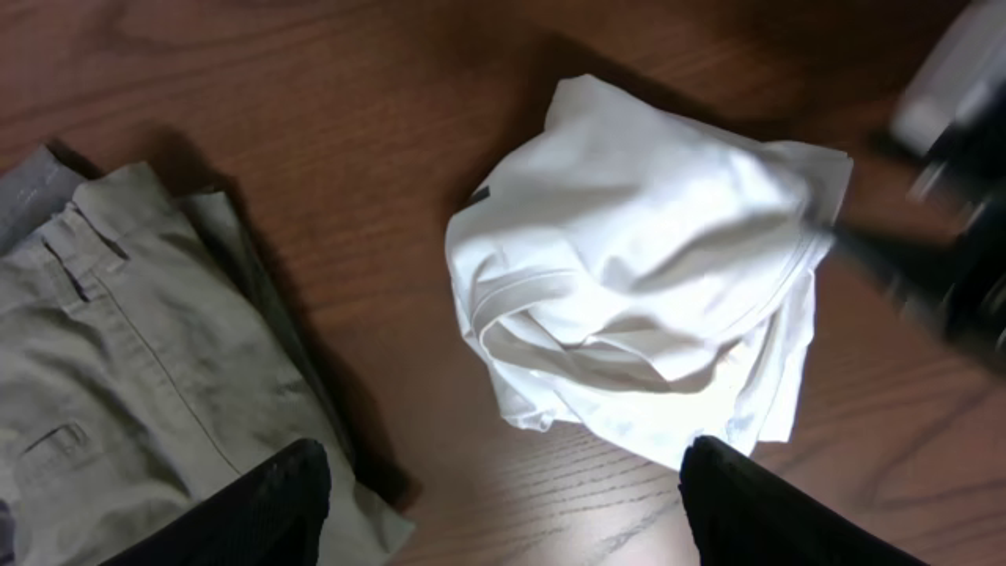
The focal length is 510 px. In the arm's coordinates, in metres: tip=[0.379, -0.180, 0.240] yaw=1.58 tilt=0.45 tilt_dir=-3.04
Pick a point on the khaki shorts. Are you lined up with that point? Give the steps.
Khaki shorts: pixel (159, 395)
Spot straight below the gripper: (519, 340)
Offset right in the image ≈ -0.195 m
Offset up in the image ≈ -0.030 m
Image right, in the arm's axes = (cos(yaw), sin(yaw)) = (cos(1.58), sin(1.58)) = (-0.009, 1.000)
Image up, in the arm's axes = (-sin(yaw), cos(yaw)) = (-1.000, -0.009)
Move = offset right × image right + offset up × image up = -0.195 × (-0.009, 1.000) + (-0.030) × (-1.000, -0.009) = (0.032, -0.195) m
New position = tip + move = (0.379, -0.180) + (0.032, -0.195) = (0.411, -0.375) m
Distance to move = √(0.032² + (-0.195)²) = 0.198 m
Lined up (within 0.02 m)? 0.198 ≥ 0.02, so no
